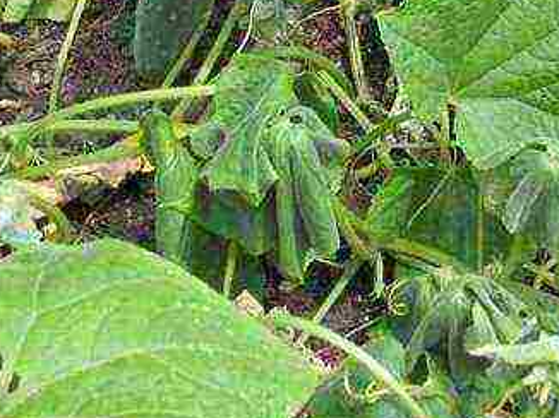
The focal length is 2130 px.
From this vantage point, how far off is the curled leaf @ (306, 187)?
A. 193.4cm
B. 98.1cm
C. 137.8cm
B
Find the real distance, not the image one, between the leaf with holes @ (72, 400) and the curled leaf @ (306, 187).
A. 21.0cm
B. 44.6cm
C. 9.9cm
A
